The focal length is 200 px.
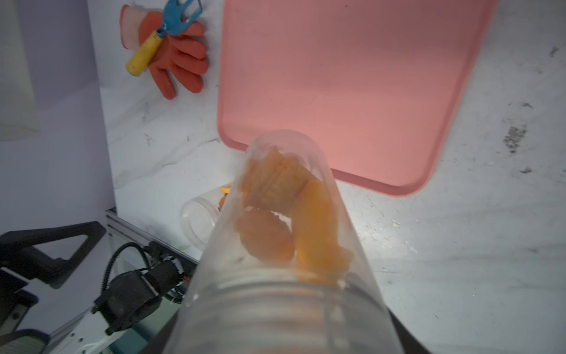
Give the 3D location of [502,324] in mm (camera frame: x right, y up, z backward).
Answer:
(260, -166, -232)

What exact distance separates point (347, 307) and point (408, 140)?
8.60 inches

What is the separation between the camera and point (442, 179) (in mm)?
228

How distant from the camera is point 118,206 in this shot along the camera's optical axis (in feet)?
1.885

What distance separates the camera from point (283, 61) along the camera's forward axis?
0.905ft

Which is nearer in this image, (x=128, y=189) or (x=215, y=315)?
(x=215, y=315)

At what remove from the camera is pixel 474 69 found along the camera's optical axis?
0.650 feet

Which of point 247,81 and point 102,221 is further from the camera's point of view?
point 102,221

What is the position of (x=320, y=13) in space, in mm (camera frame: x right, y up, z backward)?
(50, 183, -244)

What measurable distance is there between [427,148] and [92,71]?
731mm

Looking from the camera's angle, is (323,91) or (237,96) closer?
(323,91)

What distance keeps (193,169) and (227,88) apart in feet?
0.563

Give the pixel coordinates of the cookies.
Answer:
(267,235)

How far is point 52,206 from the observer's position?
1.647 feet

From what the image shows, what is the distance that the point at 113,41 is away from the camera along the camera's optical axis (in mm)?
432

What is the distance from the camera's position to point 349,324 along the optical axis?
2.60 inches

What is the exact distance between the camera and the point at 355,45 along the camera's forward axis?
23.5cm

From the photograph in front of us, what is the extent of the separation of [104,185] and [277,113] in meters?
0.611
